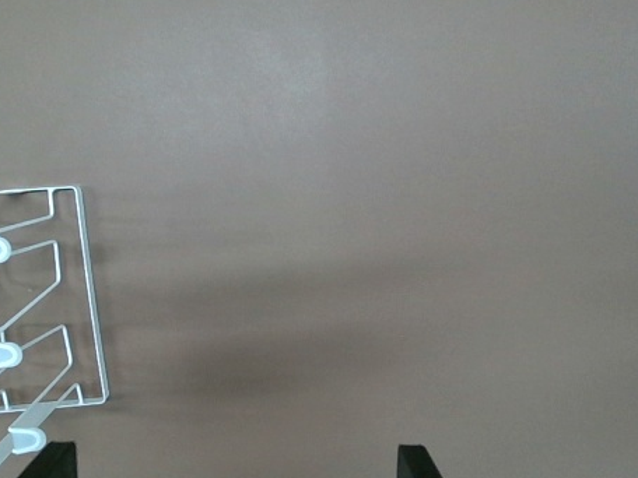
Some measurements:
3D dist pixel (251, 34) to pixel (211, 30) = 3.7 centimeters.
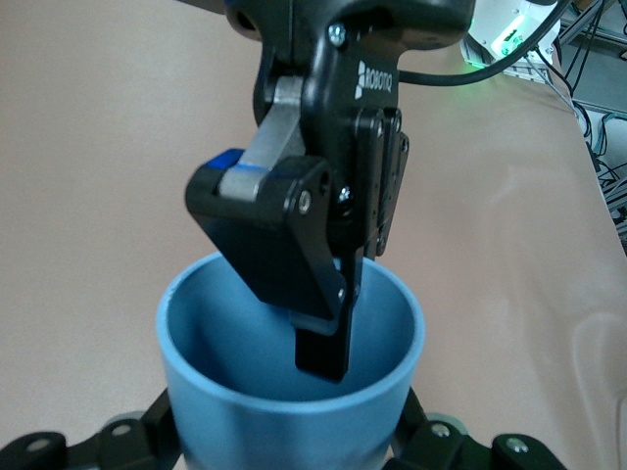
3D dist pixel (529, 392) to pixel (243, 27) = 58.7 centimeters.
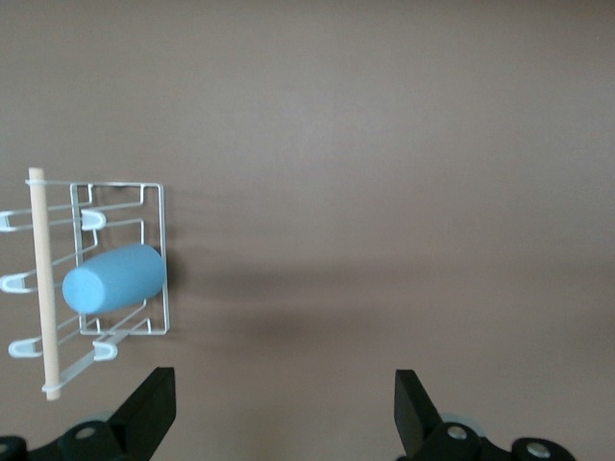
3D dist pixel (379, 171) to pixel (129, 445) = 48.2 centimeters.
